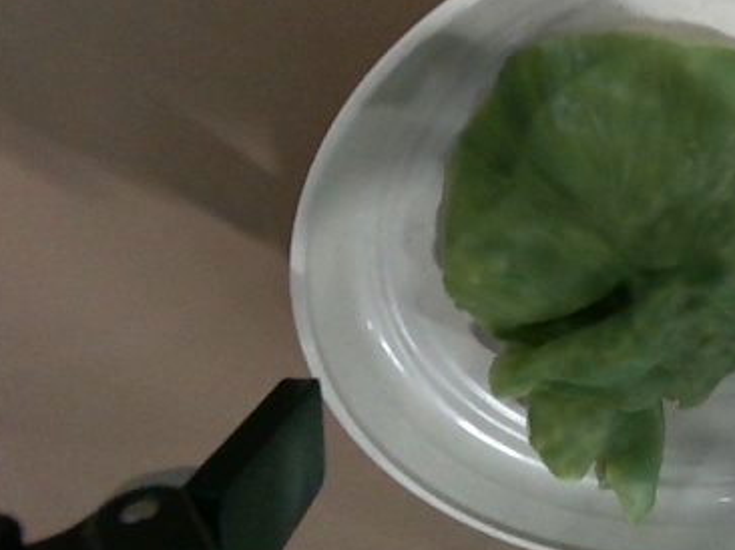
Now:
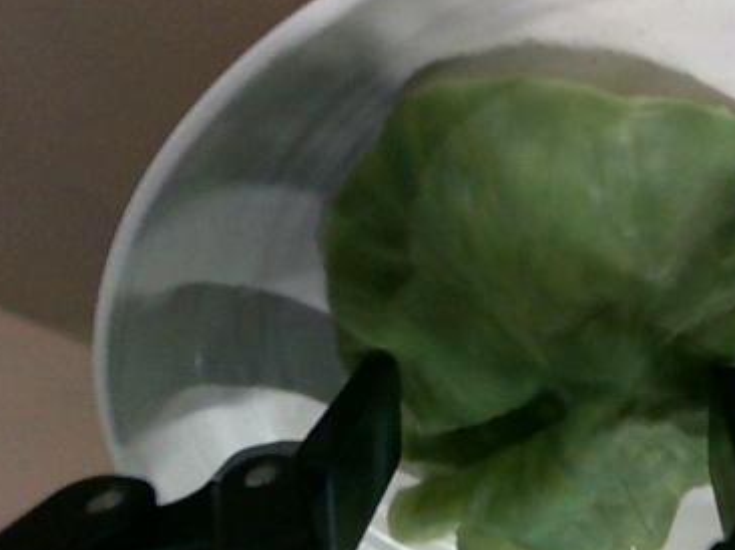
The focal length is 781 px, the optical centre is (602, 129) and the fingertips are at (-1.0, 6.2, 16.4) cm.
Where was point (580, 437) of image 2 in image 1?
[648, 313]
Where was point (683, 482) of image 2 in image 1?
[729, 366]
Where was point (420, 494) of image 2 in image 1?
[514, 360]
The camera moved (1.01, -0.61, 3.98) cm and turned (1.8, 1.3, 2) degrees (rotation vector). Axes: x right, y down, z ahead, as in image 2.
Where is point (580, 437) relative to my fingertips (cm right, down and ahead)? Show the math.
Match in image 1: (648, 313)
Lens distortion: small
Corrected for the turn = (648, 313) rotated by (-1.8, -1.3, -2) degrees = (637, 337)
Shift in y = 337 - 437 = -100 px
Pixels from centre = 337 - 129 = 208 px
Depth = (focal length * move down - pixels from centre * move ahead) / shift = (781 * (-0.61) - 208 * 3.98) / (-100) = (-476.41 - 827.84) / (-100) = -1304.25 / (-100) = 13.0 cm
Right of the camera = (x - centre x) * depth / focal length = (580 - 602) * 13.0 / 781 = -0.4 cm
Down from the camera = (y - centre y) * depth / focal length = (437 - 129) * 13.0 / 781 = 5.1 cm
From the fingertips = (right, down, depth) - fingertips = (-0.4, 5.1, 13.0) - (-1.0, 6.2, 16.4) = (0.6, -1.1, -3.4) cm
Between the fingers? maybe
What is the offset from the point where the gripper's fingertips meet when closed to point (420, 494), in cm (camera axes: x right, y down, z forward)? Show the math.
Match in image 1: (514, 360)
Lens distortion: small
Corrected for the turn = (514, 360) rotated by (-1.8, -1.3, -2) degrees = (504, 391)
Shift in y = 391 - 494 = -103 px
Pixels from centre = 391 - 129 = 262 px
Depth = (focal length * move down - pixels from centre * move ahead) / shift = (781 * (-0.61) - 262 * 3.98) / (-103) = (-476.41 - 1042.76) / (-103) = -1519.17 / (-103) = 14.7 cm
Right of the camera = (x - centre x) * depth / focal length = (420 - 602) * 14.7 / 781 = -3.4 cm
Down from the camera = (y - centre y) * depth / focal length = (494 - 129) * 14.7 / 781 = 6.9 cm
From the fingertips = (right, down, depth) - fingertips = (-3.4, 6.9, 14.7) - (-1.0, 6.2, 16.4) = (-2.4, 0.7, -1.7) cm
Between the fingers? maybe
